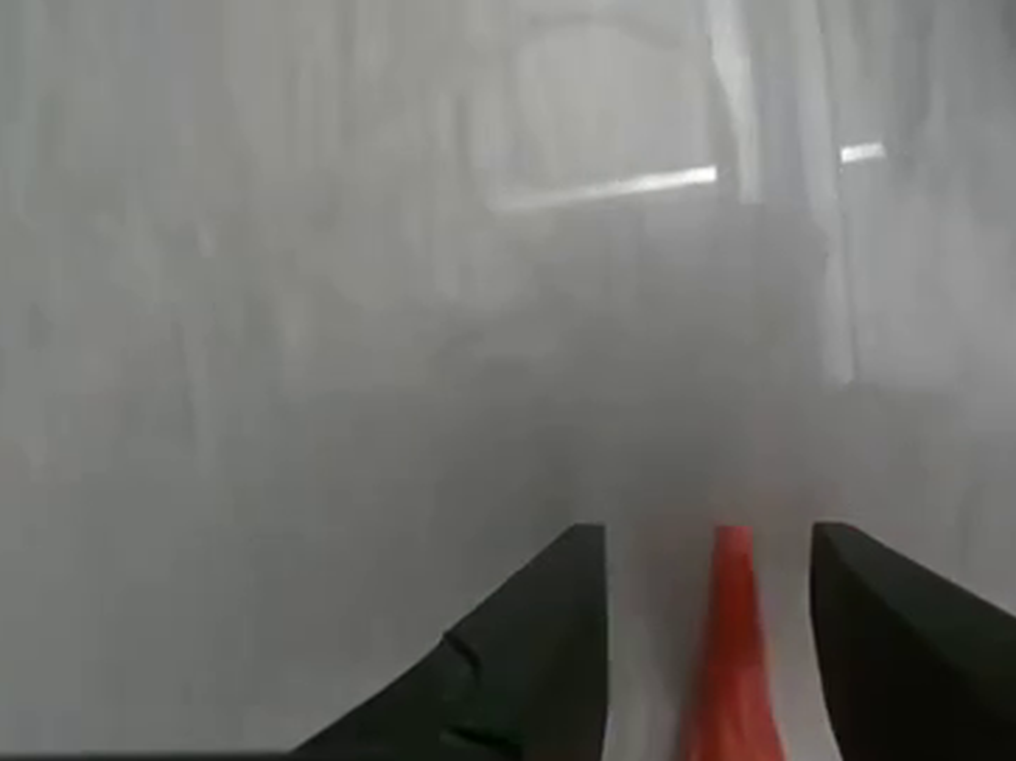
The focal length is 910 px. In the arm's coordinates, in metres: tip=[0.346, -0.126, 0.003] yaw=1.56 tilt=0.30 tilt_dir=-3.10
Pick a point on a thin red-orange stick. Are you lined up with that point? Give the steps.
Thin red-orange stick: at (723, 712)
Spot straight below the gripper: (699, 550)
Gap right in the picture ≈ 0.003 m
Gap up in the picture ≈ -0.020 m
Picture right, in the arm's axes = (cos(yaw), sin(yaw)) = (cos(1.56), sin(1.56)) = (0.011, 1.000)
Picture up, in the arm's axes = (-sin(yaw), cos(yaw)) = (-1.000, 0.011)
Move = gap right * picture right + gap up * picture up = 0.003 * (0.011, 1.000) + (-0.020) * (-1.000, 0.011) = (0.020, 0.003) m
New position = tip + move = (0.346, -0.126) + (0.020, 0.003) = (0.366, -0.123) m
Length of the move = sqrt(0.020^2 + 0.003^2) = 0.02022 m
Lined up (within 0.02 m)? 0.02022 >= 0.02, so no
